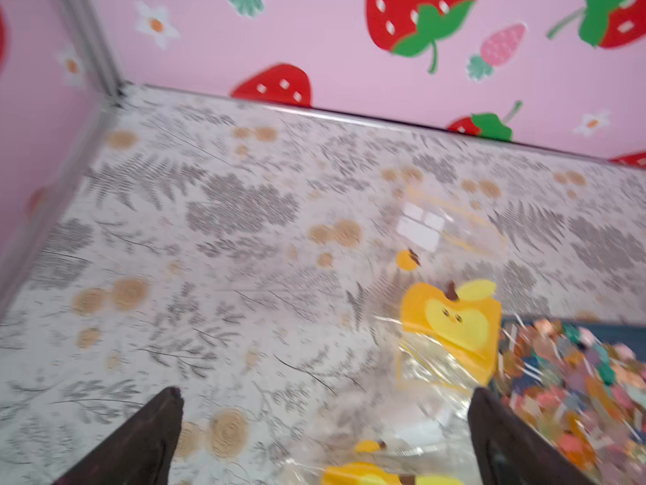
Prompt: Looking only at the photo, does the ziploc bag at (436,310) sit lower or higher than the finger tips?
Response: higher

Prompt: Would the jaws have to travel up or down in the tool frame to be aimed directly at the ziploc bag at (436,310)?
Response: down

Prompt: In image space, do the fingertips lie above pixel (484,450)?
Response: yes

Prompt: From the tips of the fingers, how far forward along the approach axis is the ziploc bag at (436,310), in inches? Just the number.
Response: 8.2

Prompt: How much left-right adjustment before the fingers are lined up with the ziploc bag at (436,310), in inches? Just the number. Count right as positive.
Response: 5.0

